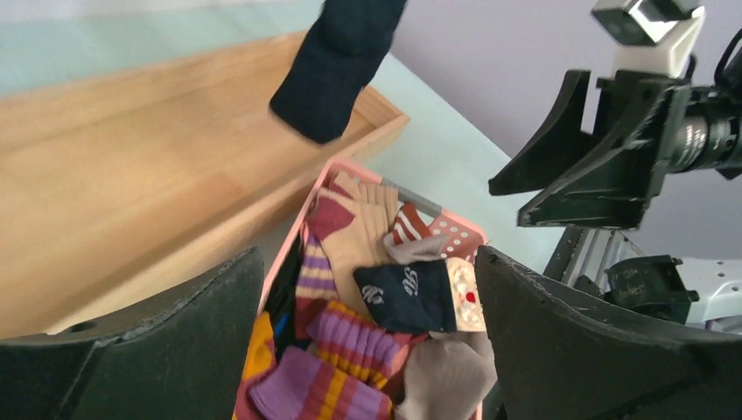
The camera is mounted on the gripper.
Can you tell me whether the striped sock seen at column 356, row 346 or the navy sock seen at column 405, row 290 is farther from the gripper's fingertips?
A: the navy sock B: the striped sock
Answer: A
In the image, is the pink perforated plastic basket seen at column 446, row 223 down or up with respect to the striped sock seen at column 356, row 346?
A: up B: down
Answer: A
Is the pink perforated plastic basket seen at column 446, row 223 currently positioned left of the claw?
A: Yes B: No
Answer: B
